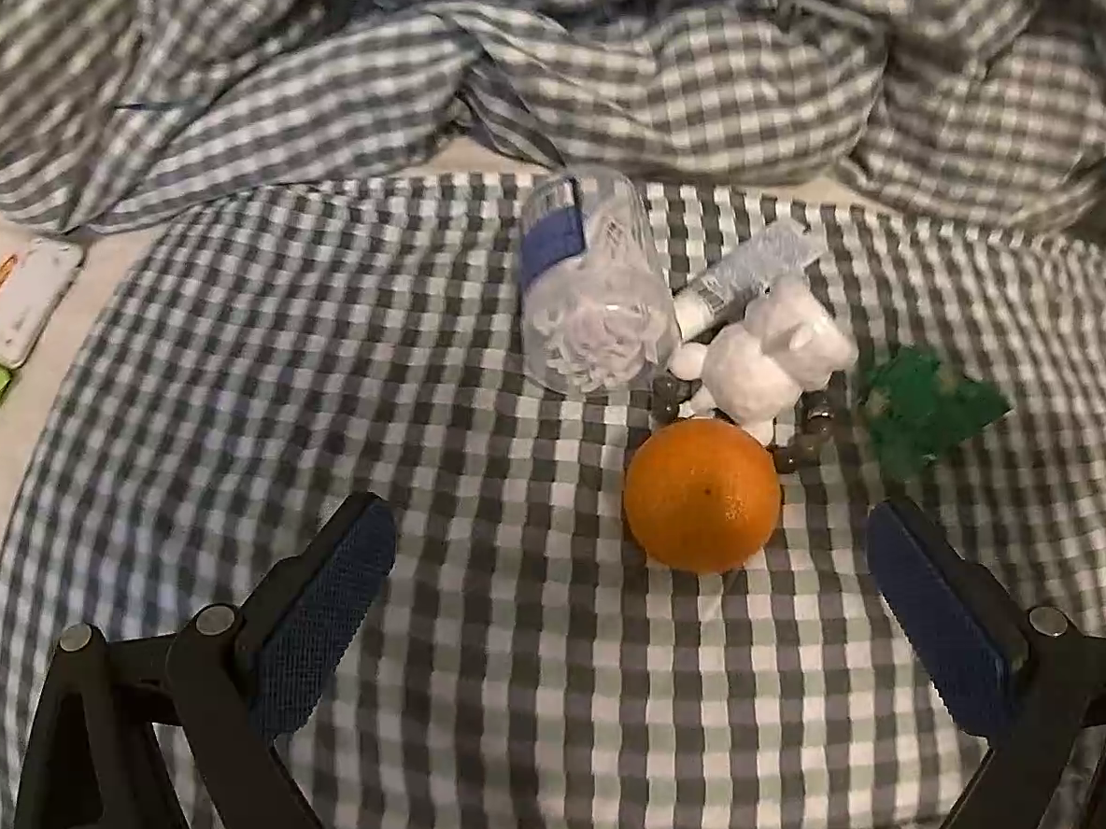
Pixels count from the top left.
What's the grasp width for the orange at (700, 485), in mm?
54 mm.
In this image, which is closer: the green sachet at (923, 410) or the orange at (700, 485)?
The orange.
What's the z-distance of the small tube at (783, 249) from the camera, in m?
0.302 m.
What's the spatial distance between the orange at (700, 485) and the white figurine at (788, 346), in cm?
6.8 cm.
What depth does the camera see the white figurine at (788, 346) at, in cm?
21.7 cm.
